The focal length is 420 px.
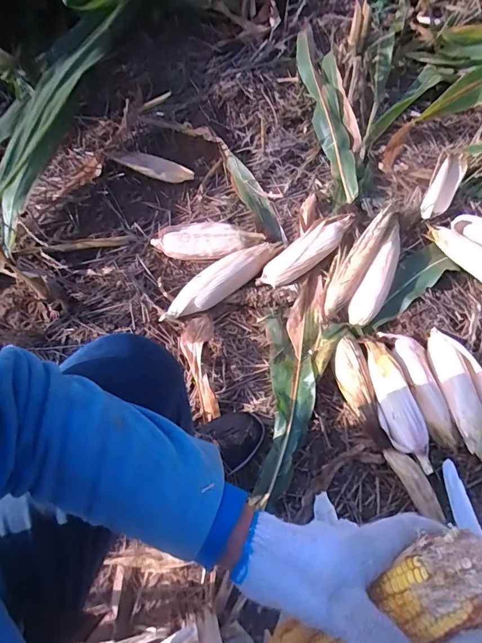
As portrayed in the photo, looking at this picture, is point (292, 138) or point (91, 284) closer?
point (91, 284)

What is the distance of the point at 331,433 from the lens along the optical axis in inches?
31.83

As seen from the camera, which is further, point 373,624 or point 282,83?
point 282,83

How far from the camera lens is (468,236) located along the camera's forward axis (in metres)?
0.942

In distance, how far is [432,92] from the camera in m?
1.153

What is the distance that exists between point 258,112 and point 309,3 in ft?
1.539

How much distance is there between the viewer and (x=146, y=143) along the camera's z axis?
44.26 inches

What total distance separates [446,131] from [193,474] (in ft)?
3.931

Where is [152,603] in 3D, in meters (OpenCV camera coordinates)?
(-0.149, 0.478, 0.705)

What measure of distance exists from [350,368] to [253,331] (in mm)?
226

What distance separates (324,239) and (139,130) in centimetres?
63.6

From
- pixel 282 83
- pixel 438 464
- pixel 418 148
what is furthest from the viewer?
pixel 282 83

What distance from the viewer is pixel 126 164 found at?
1063 mm

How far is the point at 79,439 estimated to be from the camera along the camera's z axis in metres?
0.290

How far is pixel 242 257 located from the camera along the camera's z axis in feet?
3.027

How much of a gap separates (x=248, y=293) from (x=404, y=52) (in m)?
0.944

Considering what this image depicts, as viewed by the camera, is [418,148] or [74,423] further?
[418,148]

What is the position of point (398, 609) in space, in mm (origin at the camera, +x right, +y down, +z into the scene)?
(105, 191, 276)

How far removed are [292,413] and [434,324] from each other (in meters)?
0.366

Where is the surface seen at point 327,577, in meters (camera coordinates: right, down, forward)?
(0.057, 0.167, 0.272)

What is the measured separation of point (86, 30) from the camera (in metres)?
1.210

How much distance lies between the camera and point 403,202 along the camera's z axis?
97.5 centimetres

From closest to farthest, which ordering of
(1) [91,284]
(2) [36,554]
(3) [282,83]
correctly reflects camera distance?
1. (2) [36,554]
2. (1) [91,284]
3. (3) [282,83]
